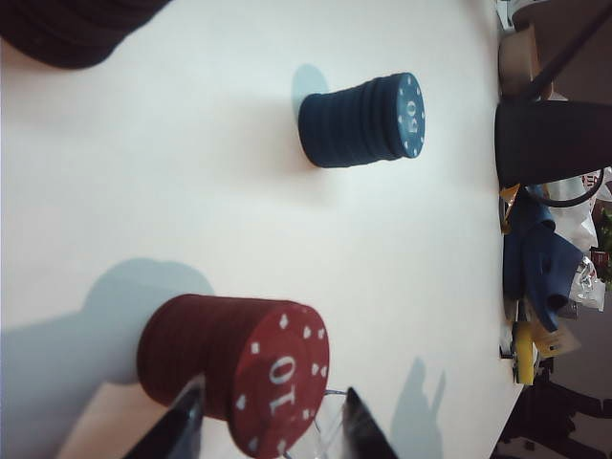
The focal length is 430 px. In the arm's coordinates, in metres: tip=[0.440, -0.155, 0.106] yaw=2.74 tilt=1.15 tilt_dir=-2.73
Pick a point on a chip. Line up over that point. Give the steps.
Chip: pixel (279, 376)
Where the gripper would land: (230, 398)
Offset right in the picture ≈ 0.019 m
Offset up in the picture ≈ 0.004 m
Picture right, in the arm's axes = (cos(yaw), sin(yaw)) = (cos(2.74), sin(2.74)) = (-0.920, 0.391)
Picture up, in the arm's axes = (-sin(yaw), cos(yaw)) = (-0.391, -0.920)
Move = offset right * picture right + offset up * picture up = 0.019 * (-0.920, 0.391) + 0.004 * (-0.391, -0.920) = (-0.019, 0.004) m
New position = tip + move = (0.440, -0.155) + (-0.019, 0.004) = (0.421, -0.151) m
Distance to move = sqrt((-0.019)^2 + 0.004^2) = 0.019 m
Lined up before the move (within 0.02 m)? 0.019 < 0.02, so yes
